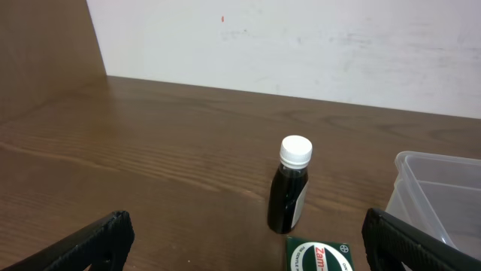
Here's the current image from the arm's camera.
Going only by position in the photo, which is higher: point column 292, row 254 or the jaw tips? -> the jaw tips
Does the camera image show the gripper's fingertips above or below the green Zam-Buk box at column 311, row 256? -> above
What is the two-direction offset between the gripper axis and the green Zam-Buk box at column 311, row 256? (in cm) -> right: 6.5cm; down: 12.8cm
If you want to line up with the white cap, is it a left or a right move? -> right
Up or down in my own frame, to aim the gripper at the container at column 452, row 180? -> down
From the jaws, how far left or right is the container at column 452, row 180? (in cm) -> right: 21.7cm
